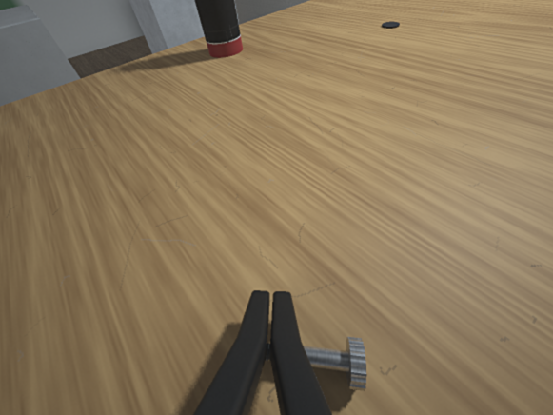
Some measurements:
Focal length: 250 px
<question>Give the depth of the bolt at (340, 361) relative to the camera. I need it in millimetres. Reply in plain English.</question>
<answer>About 80 mm.</answer>
<question>In the actual world, the coin at (390, 25) is how far from the bottle at (216, 11), in millimetres? Reply in plain English.</question>
<answer>Around 213 mm, point to point.</answer>
<question>What's the distance to the surface at (205, 69) from the camera position, in millimetres? Reply in plain English.</question>
<answer>Looks like 277 mm.</answer>
